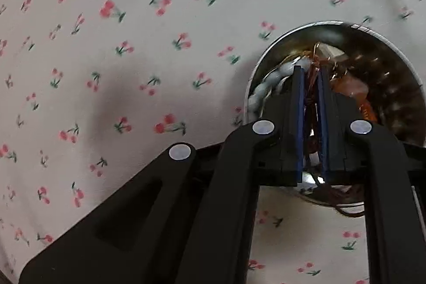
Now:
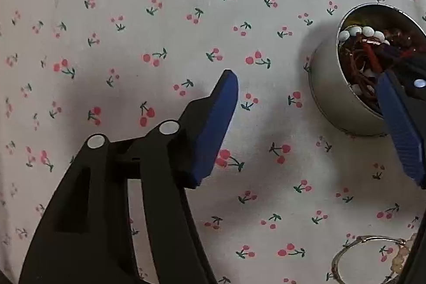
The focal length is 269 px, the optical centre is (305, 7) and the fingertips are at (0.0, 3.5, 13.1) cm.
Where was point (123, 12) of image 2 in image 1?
[34, 89]
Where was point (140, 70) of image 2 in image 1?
[63, 150]
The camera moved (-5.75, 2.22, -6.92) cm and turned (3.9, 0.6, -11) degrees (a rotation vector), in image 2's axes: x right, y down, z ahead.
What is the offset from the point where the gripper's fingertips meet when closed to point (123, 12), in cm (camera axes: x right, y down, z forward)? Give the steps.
Same point in image 1: (34, 89)
Lens distortion: too large to triangulate
Depth ≈ 17.0 cm
Right of the camera ≈ -13.9 cm
Down from the camera ≈ 0.4 cm
From the fingertips = (right, down, depth) − fingertips = (-13.9, 0.4, 17.0) − (0.0, 3.5, 13.1) = (-13.9, -3.1, 3.9) cm
Between the fingers? no
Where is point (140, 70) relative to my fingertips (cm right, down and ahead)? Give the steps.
Same point in image 1: (63, 150)
Lens distortion: too large to triangulate
Depth ≈ 16.1 cm
Right of the camera ≈ -11.7 cm
Down from the camera ≈ 4.5 cm
From the fingertips = (right, down, depth) − fingertips = (-11.7, 4.5, 16.1) − (0.0, 3.5, 13.1) = (-11.7, 1.0, 3.0) cm
Between the fingers? no
